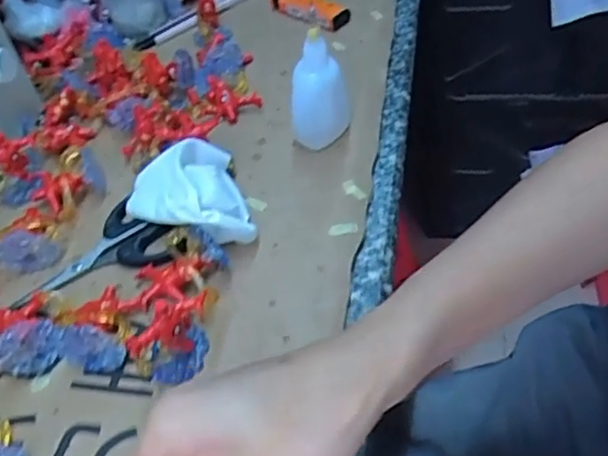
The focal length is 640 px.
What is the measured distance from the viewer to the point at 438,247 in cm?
125.7

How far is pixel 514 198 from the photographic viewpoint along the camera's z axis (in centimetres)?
33.3

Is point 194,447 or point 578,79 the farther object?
point 578,79

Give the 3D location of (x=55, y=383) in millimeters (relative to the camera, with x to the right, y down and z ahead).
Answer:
(-139, 87, 359)

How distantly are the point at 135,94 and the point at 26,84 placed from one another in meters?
0.107

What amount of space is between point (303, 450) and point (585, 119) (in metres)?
1.041

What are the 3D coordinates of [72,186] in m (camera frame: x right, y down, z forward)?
(-0.162, -0.029, 0.453)

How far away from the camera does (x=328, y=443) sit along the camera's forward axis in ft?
0.752

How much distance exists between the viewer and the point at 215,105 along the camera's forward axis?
19.59 inches

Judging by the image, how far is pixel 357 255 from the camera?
397 millimetres

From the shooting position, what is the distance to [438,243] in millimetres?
1253

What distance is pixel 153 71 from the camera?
497 millimetres

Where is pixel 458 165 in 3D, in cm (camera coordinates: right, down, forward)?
(28.0, -11.3, 116.9)

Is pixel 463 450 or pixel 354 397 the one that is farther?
pixel 463 450

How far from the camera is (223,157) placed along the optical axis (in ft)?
1.427

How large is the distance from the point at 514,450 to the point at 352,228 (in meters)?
0.188

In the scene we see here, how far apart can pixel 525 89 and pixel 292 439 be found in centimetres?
96.4

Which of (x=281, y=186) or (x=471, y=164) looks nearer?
(x=281, y=186)

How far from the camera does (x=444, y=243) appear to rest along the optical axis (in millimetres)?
1274

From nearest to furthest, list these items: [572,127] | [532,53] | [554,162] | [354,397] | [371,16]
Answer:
[354,397], [554,162], [371,16], [532,53], [572,127]

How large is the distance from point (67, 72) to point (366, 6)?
0.269 meters

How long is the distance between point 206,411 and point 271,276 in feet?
0.524

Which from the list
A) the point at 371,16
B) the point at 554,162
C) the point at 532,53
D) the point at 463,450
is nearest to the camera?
the point at 554,162
